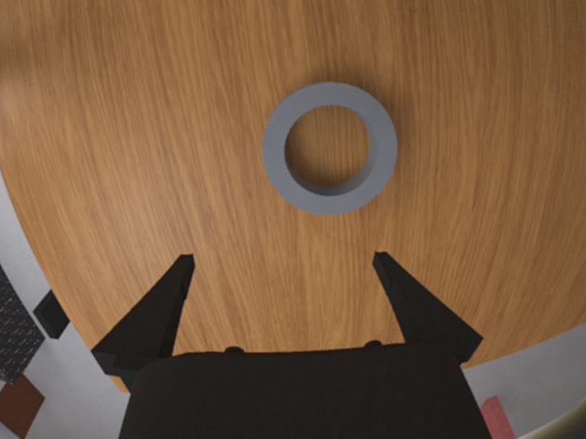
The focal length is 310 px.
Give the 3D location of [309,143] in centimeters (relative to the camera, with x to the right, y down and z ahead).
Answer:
(1.4, -6.6, 25.8)

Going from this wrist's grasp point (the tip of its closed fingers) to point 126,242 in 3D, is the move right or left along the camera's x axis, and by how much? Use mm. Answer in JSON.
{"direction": "left", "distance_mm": 175}

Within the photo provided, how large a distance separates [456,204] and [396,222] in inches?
2.75

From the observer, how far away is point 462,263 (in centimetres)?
32.7

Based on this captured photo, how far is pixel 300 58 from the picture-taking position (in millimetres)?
225

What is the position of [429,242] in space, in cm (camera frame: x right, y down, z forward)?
(14.9, 2.5, 31.0)

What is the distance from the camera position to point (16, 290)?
1.251 metres

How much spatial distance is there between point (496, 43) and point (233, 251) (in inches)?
13.34

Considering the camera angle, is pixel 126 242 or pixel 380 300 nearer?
pixel 126 242

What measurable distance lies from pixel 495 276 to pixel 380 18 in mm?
335

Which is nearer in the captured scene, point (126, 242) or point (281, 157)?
point (281, 157)

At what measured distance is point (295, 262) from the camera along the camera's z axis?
0.314 m

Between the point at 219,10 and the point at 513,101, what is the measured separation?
29.0 cm

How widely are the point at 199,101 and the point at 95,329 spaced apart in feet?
1.165

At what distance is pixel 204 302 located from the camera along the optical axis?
0.335 metres

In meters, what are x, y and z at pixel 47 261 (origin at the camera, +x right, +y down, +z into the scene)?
(-0.317, 0.055, 0.304)

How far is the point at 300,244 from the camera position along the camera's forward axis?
0.304 metres

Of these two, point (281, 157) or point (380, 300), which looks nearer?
point (281, 157)

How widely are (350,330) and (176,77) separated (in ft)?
1.116

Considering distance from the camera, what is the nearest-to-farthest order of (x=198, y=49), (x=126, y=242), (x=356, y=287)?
1. (x=198, y=49)
2. (x=126, y=242)
3. (x=356, y=287)

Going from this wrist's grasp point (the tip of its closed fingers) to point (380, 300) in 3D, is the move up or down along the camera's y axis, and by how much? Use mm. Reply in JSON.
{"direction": "down", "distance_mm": 77}

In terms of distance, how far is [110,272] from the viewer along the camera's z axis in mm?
313

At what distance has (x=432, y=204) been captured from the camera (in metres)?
0.290

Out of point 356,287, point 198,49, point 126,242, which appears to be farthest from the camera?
point 356,287

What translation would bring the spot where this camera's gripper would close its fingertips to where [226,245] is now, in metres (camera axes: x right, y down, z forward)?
(-0.063, 0.009, 0.167)

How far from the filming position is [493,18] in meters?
0.205

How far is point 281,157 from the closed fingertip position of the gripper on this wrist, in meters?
0.124
